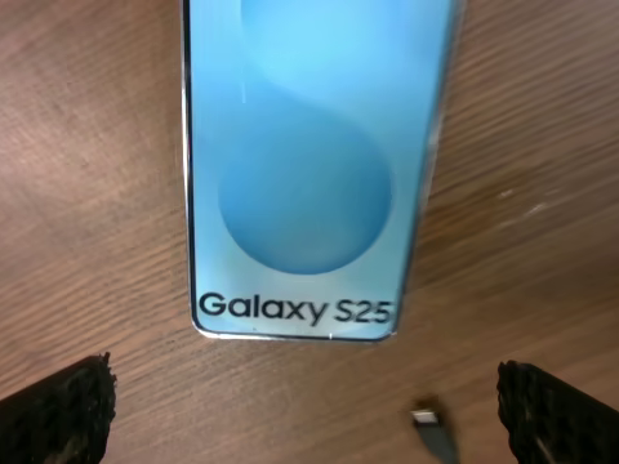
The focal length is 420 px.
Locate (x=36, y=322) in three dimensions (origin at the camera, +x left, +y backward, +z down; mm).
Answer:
(94, -144, 31)

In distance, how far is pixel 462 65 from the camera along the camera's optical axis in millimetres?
118

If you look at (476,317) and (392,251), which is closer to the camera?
(392,251)

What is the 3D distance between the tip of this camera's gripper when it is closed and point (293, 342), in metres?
0.059

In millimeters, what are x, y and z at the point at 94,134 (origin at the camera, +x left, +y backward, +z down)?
(62, -121, -28)

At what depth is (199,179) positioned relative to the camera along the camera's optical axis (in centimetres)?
12.0

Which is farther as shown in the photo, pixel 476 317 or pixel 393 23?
pixel 476 317

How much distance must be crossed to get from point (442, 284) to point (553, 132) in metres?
0.060

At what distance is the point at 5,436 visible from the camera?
0.064 meters

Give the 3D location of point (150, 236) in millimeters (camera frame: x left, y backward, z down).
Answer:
(51, -134, 1)

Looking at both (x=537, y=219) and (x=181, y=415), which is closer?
(x=537, y=219)

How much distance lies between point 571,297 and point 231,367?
0.424 feet

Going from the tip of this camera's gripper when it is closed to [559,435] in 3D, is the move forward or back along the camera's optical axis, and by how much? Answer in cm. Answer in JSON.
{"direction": "back", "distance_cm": 1.8}

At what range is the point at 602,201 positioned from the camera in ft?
0.451

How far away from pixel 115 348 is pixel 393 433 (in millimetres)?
116

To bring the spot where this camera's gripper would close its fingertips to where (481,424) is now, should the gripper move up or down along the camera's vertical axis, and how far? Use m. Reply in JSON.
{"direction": "down", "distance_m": 0.048}

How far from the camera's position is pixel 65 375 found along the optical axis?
3.12 inches

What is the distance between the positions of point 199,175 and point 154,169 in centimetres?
1.7

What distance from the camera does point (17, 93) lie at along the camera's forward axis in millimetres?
116

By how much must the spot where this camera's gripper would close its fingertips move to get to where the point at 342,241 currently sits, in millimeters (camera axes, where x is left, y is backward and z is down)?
(-10, -33, -31)

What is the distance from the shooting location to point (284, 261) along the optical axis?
130 millimetres

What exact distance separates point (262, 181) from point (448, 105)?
5.9cm

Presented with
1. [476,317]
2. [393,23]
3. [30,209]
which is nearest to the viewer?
[393,23]

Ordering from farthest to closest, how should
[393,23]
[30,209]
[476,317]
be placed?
[476,317]
[30,209]
[393,23]

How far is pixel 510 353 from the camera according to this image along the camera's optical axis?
0.161 meters

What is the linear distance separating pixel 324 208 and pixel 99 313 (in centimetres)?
8.7

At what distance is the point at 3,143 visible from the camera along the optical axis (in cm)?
12.1
